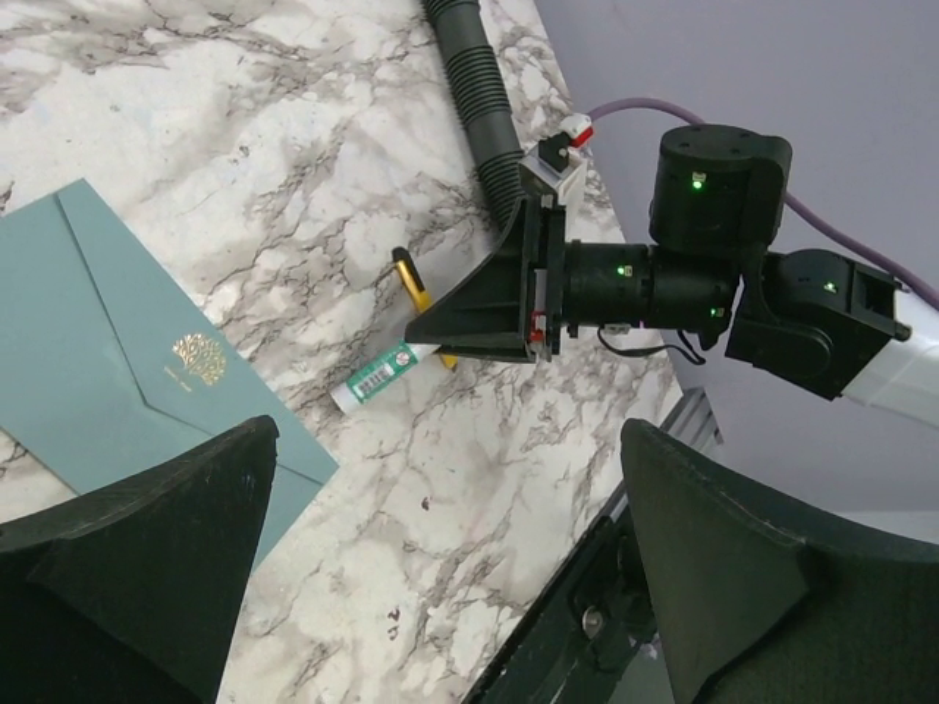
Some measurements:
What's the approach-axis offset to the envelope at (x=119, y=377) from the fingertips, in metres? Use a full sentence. Depth-wise, along the approach, the envelope at (x=119, y=377) lies in front of the fingers by 0.10 m.
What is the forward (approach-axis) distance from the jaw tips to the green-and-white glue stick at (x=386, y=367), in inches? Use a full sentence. Ignoring sideways offset, the green-and-white glue stick at (x=386, y=367) is ahead of the fingertips along the gripper's axis by 6 in.
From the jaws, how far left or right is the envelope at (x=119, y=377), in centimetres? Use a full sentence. Laterally, the envelope at (x=119, y=377) lies away from the gripper tips by 18 cm to the left.
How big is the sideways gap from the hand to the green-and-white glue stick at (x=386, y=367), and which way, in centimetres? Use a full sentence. The lateral offset of the green-and-white glue stick at (x=386, y=367) from the gripper fingertips is 5 cm to the left.
